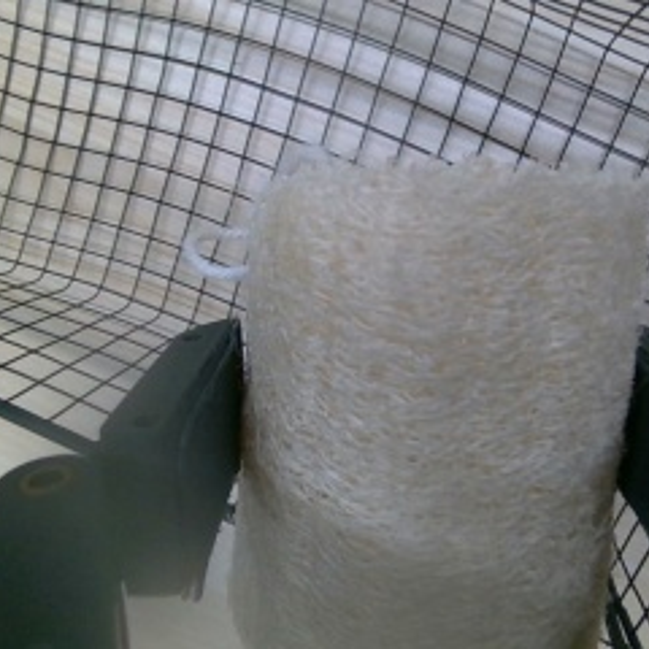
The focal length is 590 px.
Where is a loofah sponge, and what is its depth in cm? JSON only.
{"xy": [447, 277], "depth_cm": 7.1}
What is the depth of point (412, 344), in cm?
7.3
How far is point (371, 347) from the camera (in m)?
0.074
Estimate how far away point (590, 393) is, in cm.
7.8
